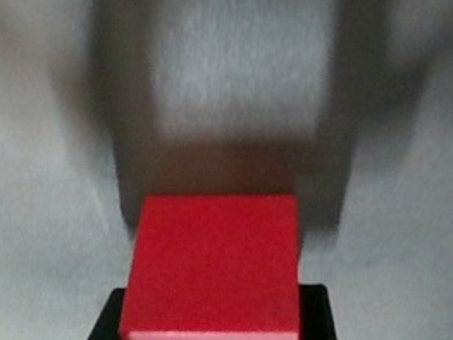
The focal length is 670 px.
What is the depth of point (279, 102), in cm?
14.3
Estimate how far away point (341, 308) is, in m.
0.188
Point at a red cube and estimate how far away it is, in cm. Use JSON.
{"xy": [210, 316], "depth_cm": 13.1}
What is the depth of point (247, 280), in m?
0.138
